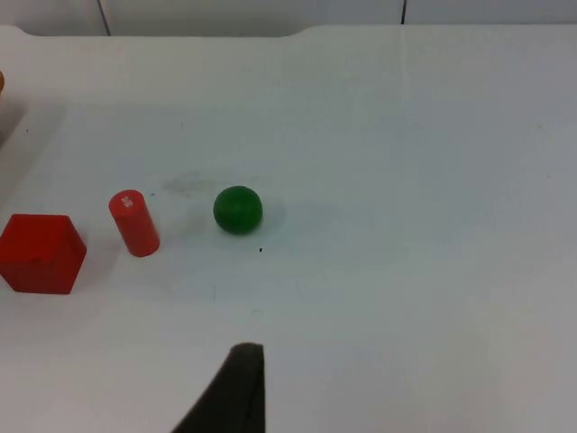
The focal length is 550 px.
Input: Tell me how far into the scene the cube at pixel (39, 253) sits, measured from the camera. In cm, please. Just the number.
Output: 43.3
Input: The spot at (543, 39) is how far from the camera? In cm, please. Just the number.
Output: 68.5
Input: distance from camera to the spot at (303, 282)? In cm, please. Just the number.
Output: 46.3
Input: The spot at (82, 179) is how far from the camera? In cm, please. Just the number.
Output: 55.7
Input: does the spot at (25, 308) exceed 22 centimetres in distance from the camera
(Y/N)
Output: Y.
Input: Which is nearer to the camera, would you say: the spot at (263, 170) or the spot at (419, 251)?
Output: spot at (419, 251)
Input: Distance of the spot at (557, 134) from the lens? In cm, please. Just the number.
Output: 56.9
